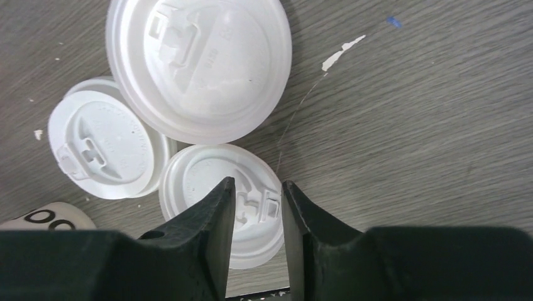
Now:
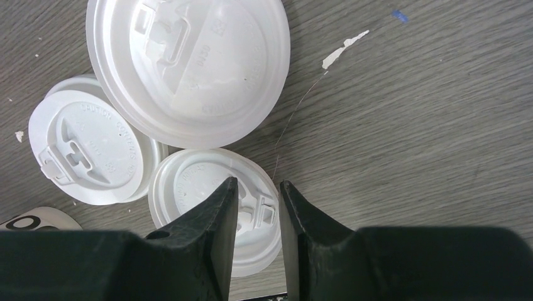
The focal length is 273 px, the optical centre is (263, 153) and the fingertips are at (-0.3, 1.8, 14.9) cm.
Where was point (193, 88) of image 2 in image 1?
[201, 89]
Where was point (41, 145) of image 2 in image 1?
[59, 142]
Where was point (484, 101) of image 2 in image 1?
[474, 101]
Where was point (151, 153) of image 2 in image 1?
[161, 150]
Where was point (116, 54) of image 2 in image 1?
[132, 57]
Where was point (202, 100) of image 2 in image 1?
[210, 100]
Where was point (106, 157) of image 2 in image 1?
[119, 153]
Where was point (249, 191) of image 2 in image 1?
[254, 186]
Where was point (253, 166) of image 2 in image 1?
[259, 162]
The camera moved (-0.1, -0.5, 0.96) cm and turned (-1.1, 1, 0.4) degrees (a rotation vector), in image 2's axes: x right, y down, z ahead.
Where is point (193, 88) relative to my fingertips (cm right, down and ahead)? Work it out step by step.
Same point in image 1: (201, 89)
Lens distortion: small
Without the rotation = (201, 89) rotated by (1.1, -1, -0.4) degrees = (195, 84)
Disparity in y = 84 − 88 = -4 px, too small to triangulate
Estimated depth ≈ 13.6 cm
Right of the camera = (x − centre x) × depth ÷ focal length = (193 − 263) × 13.6 ÷ 273 = -3.5 cm
Down from the camera = (y − centre y) × depth ÷ focal length = (88 − 153) × 13.6 ÷ 273 = -3.2 cm
Offset = (right, down, depth) − fingertips = (-3.5, -3.2, 13.6) − (-0.3, 1.8, 14.9) = (-3.2, -5.0, -1.3) cm
Would the fingertips close on that exact spot? no
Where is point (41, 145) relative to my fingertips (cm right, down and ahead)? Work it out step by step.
Same point in image 1: (59, 142)
Lens distortion: small
Without the rotation = (59, 142) rotated by (1.1, -1, -0.4) degrees = (51, 138)
Disparity in x = 51 − 41 = 10 px
Pixels from centre = 51 − 263 = -212 px
Depth = (focal length × move right − pixels from centre × move ahead) ÷ disparity = (273 × (-0.1) − (-212) × 0.96) ÷ 10 = (-27.3 − (-203.52)) ÷ 10 = 176.22 ÷ 10 = 17.6 cm
Right of the camera ≈ -14.5 cm
Down from the camera ≈ -0.5 cm
Offset = (right, down, depth) − fingertips = (-14.5, -0.5, 17.6) − (-0.3, 1.8, 14.9) = (-14.2, -2.3, 2.7) cm
Would the fingertips close on that exact spot? no
